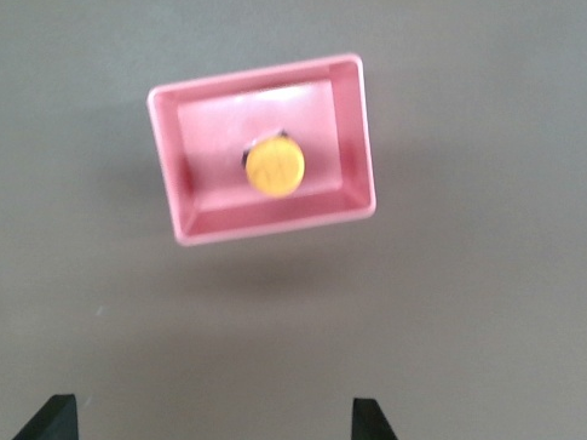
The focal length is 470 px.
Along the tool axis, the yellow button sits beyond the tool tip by 160 mm.
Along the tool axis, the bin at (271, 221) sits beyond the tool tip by 191 mm.
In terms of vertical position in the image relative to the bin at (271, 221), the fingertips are further down.
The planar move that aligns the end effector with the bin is 29 mm right and 51 mm up.
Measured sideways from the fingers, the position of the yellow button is 30 mm right.
